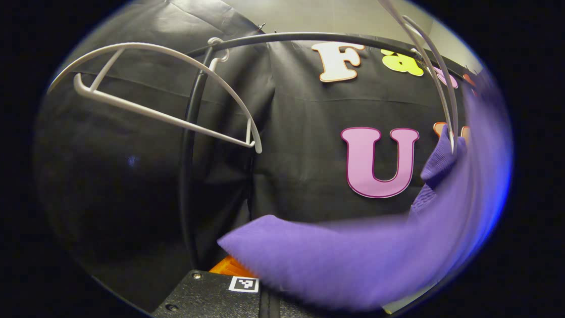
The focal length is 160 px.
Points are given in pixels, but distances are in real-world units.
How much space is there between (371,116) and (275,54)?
61.2 centimetres

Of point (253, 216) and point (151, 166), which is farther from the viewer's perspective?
point (253, 216)

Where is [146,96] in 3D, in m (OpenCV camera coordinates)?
(-0.259, -0.140, 0.205)

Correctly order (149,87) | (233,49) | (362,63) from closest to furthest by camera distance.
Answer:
(149,87) → (233,49) → (362,63)

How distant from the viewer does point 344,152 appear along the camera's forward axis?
558 millimetres

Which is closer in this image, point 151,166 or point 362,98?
point 151,166

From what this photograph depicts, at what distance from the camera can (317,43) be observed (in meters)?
0.632

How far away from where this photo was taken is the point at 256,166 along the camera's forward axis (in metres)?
0.609

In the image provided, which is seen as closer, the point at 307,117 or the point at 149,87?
the point at 149,87

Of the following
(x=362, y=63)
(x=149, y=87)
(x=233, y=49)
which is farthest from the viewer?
(x=362, y=63)

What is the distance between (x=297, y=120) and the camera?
62.0 cm

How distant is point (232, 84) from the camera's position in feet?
1.462

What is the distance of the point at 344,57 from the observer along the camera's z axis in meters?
0.569

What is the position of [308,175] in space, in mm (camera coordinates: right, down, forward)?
(95, 65, 570)

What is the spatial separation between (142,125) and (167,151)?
0.084 metres

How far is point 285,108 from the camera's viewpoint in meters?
0.636

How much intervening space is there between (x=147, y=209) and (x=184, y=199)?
174 millimetres

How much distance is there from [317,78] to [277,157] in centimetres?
43.5

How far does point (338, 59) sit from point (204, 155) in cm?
72.0

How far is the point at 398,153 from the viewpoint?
486 millimetres

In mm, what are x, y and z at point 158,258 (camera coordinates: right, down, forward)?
(-295, 276, 230)

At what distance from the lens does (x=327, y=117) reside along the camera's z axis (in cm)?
59.5

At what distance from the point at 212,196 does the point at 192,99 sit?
0.998 feet
